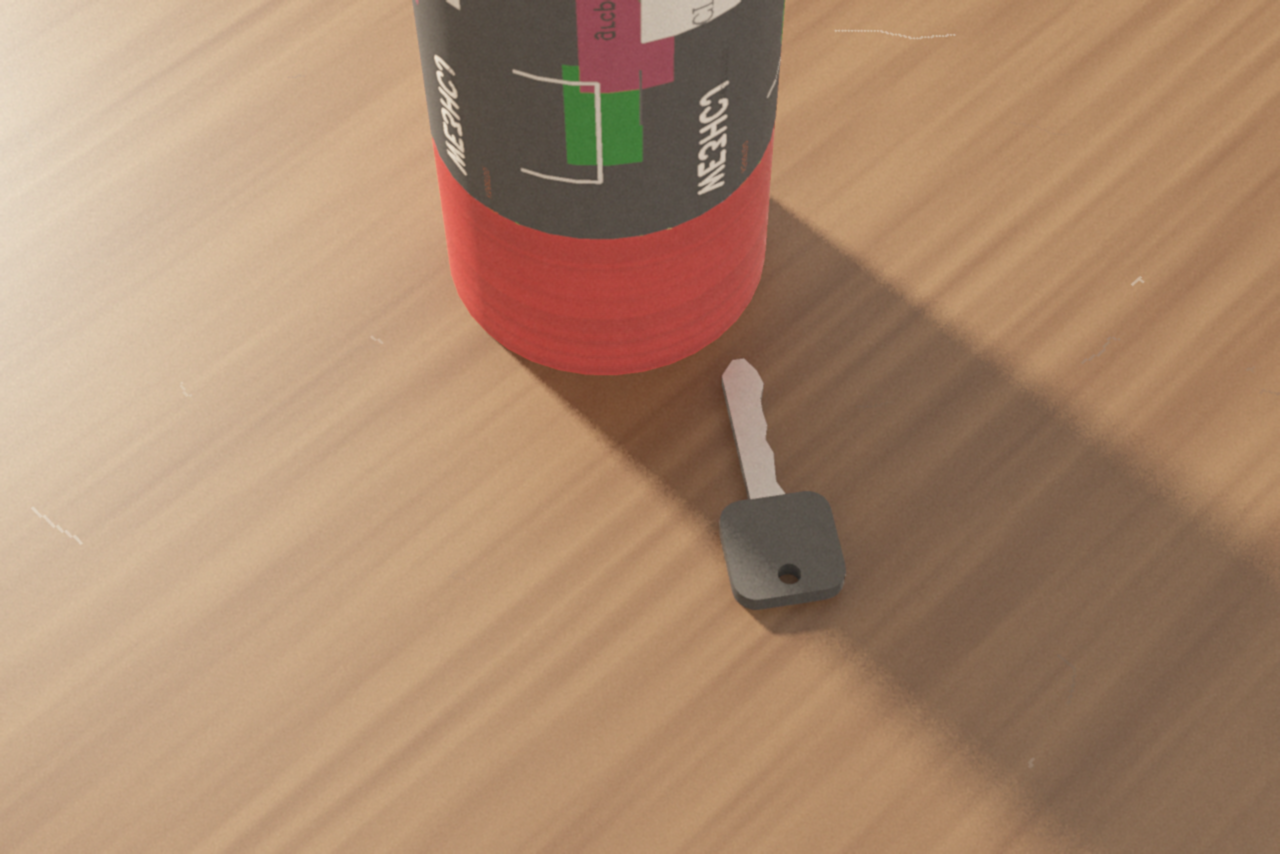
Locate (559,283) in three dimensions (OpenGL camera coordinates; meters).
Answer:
(-0.014, 0.024, -0.341)

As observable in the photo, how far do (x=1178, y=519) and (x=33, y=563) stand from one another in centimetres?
19.7

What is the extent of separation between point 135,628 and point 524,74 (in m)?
0.116

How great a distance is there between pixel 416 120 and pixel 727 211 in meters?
0.087

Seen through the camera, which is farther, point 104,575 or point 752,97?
point 104,575

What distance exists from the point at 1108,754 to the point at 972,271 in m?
0.098

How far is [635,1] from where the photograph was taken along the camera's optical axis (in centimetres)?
28.4

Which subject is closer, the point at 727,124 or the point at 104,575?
the point at 727,124

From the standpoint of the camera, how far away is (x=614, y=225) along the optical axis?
0.326 m

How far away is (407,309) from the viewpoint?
0.371 m

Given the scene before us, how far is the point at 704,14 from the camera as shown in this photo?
292 millimetres

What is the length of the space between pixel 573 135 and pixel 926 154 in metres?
0.107

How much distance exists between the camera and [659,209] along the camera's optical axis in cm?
32.5

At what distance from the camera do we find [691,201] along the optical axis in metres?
0.327

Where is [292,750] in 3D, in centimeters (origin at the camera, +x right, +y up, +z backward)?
(-5.6, -5.2, -32.4)

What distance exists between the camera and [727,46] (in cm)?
30.1

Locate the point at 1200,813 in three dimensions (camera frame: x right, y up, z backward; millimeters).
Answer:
(89, -61, -317)

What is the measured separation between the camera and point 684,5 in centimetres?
28.8

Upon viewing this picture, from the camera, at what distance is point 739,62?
30.7 cm

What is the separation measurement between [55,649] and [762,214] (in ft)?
0.468
